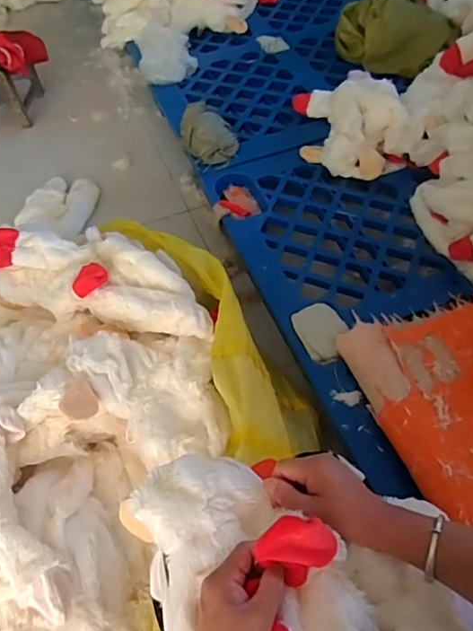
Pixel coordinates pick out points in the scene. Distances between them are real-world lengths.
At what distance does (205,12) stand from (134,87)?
396mm

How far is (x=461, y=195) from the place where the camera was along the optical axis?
1126mm

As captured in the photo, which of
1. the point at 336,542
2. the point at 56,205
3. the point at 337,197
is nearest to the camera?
the point at 336,542

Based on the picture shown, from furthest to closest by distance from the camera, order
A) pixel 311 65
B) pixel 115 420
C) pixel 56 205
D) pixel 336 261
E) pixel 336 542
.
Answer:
pixel 311 65 → pixel 56 205 → pixel 336 261 → pixel 115 420 → pixel 336 542

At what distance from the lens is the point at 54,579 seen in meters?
0.77

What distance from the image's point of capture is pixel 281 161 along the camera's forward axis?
1423mm

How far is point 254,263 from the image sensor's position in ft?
3.95

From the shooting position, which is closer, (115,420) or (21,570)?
(21,570)

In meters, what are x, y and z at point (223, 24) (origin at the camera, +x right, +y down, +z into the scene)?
(-0.048, -1.105, 1.862)

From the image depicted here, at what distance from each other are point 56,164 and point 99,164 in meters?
0.16

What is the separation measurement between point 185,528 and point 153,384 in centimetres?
47.6

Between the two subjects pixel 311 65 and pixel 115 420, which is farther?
pixel 311 65

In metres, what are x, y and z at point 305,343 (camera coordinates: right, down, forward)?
(0.144, 0.057, 1.062)

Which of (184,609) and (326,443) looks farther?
(326,443)

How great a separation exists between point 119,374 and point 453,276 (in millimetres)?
772

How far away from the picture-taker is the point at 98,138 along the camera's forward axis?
1.74 meters

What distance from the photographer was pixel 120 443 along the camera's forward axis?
100.2 centimetres

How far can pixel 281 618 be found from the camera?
0.49m

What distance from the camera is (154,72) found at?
1657 mm

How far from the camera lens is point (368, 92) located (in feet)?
4.43

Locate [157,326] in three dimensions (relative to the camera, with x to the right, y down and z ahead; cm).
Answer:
(-15.8, 2.0, 100.9)

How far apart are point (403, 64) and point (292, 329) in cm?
109.8

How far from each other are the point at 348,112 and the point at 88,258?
783 mm
